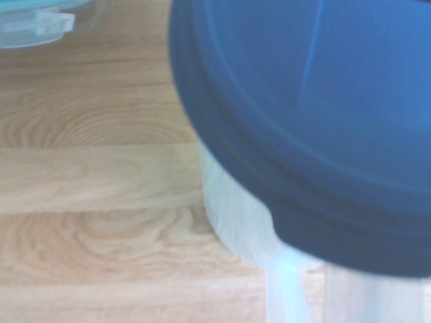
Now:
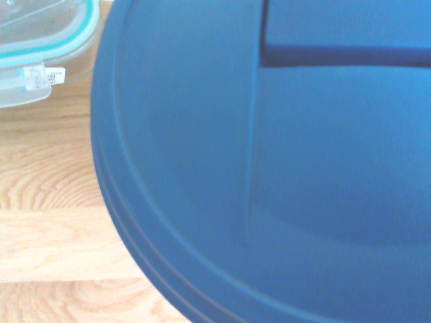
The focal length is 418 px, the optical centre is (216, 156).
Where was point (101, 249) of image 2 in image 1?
[109, 184]
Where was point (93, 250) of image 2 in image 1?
[102, 185]
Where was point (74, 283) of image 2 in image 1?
[84, 213]
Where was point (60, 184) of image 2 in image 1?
[69, 125]
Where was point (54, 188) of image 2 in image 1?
[63, 129]
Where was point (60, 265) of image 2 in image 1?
[70, 197]
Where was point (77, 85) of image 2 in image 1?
[83, 34]
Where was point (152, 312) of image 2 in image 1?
[158, 239]
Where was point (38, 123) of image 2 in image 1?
[46, 68]
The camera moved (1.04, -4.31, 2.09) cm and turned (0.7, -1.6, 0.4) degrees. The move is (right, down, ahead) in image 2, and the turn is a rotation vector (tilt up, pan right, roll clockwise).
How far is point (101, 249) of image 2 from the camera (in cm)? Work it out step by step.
Same point in image 1: (109, 184)
Lens distortion: small
Corrected for the turn = (109, 184) rotated by (-0.7, 1.6, -0.4) degrees = (121, 190)
Shift in y = 190 − 249 = -59 px
Pixels from centre = 190 − 156 = 34 px
Depth = (focal length × move down − pixels from centre × move ahead) / shift = (418 × (-4.31) − 34 × 2.09) / (-59) = (-1801.58 − 71.06) / (-59) = -1872.64 / (-59) = 31.7 cm
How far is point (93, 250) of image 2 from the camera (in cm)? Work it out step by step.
Same point in image 1: (102, 185)
Lens distortion: small
Corrected for the turn = (102, 185) rotated by (-0.7, 1.6, -0.4) degrees = (115, 191)
Shift in y = 191 − 250 = -59 px
Pixels from centre = 191 − 156 = 35 px
Depth = (focal length × move down − pixels from centre × move ahead) / shift = (418 × (-4.31) − 35 × 2.09) / (-59) = (-1801.58 − 73.15) / (-59) = -1874.73 / (-59) = 31.8 cm
